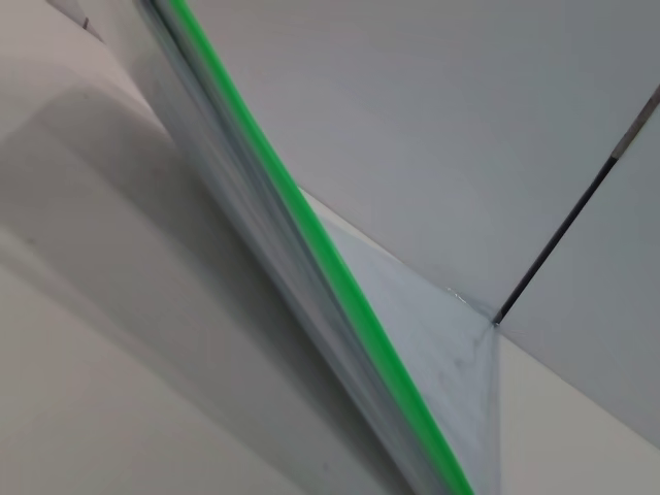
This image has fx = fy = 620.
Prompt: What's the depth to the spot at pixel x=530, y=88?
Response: 13.9 inches.

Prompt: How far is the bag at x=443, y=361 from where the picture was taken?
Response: 13.2 inches.

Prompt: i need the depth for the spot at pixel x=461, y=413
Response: 12.1 inches.

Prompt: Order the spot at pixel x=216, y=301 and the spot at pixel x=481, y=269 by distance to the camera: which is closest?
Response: The spot at pixel x=216, y=301.

